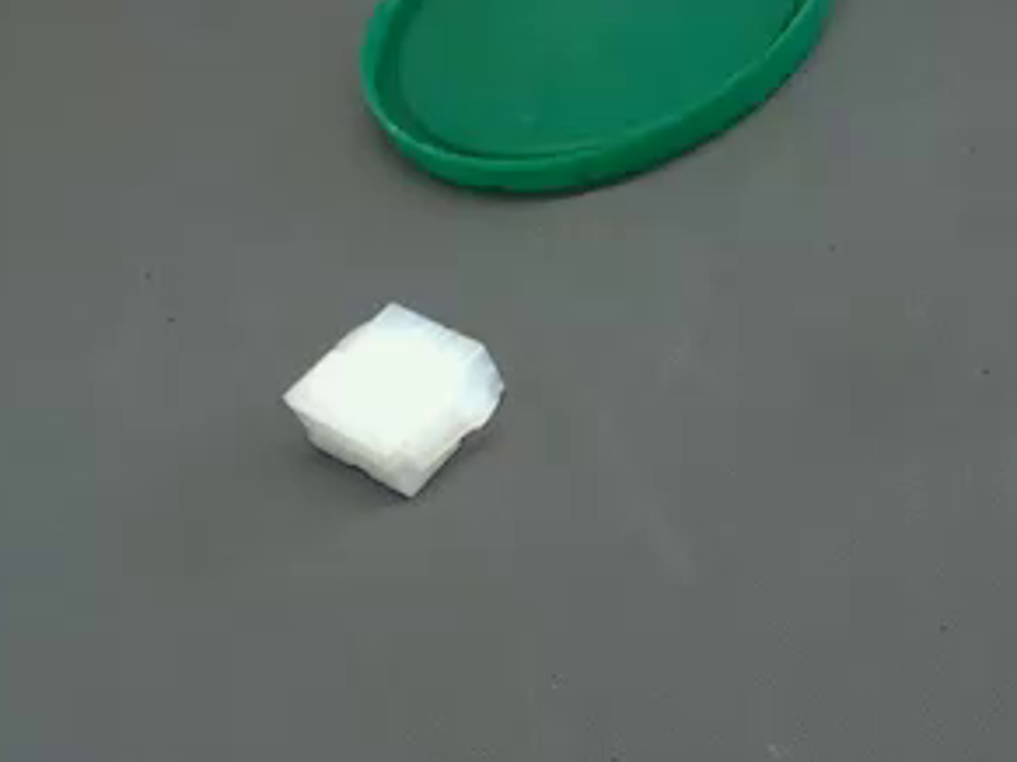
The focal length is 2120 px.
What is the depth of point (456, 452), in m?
0.321
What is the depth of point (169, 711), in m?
0.305
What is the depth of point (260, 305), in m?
0.355
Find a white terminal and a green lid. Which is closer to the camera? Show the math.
White terminal: at (393, 400), depth ≈ 31.7 cm
Green lid: at (595, 15), depth ≈ 37.6 cm
Comparison: 31.7 < 37.6
Closer to the camera: white terminal
